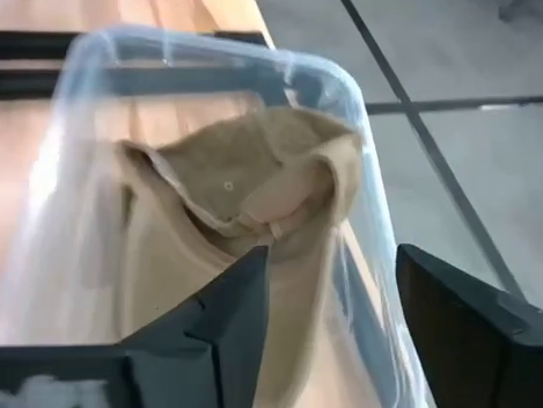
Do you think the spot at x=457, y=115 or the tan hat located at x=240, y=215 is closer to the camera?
The tan hat located at x=240, y=215
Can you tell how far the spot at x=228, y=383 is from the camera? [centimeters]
Approximately 6.7 cm
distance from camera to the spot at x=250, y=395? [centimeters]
Approximately 8.4 cm
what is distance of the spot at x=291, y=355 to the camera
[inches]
Approximately 8.7 in
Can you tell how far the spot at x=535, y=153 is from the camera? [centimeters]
Approximately 197.3 cm
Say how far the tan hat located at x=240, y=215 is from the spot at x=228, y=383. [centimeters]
Approximately 21.0 cm
